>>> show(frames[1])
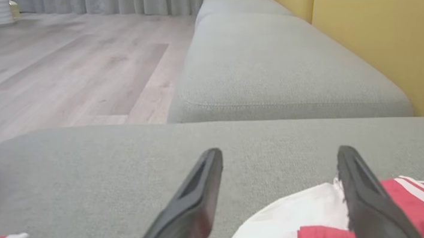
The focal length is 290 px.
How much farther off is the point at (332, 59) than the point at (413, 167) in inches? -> 18.4
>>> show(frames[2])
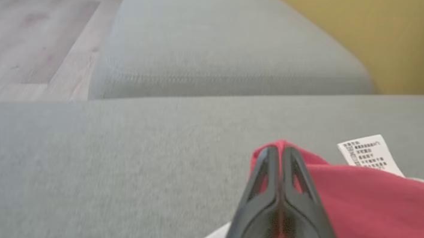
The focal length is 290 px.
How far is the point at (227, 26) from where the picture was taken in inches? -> 25.5
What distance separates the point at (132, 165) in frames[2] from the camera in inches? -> 10.2
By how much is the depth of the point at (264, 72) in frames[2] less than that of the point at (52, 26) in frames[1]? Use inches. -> 98.0
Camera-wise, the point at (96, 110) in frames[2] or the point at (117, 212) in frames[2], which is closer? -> point at (117, 212) in frames[2]
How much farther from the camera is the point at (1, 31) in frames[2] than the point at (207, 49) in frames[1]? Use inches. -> 27.5
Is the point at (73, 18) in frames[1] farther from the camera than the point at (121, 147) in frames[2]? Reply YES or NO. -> YES
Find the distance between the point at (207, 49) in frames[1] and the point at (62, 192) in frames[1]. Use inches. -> 25.3
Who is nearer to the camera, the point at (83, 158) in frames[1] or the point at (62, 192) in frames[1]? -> point at (62, 192) in frames[1]
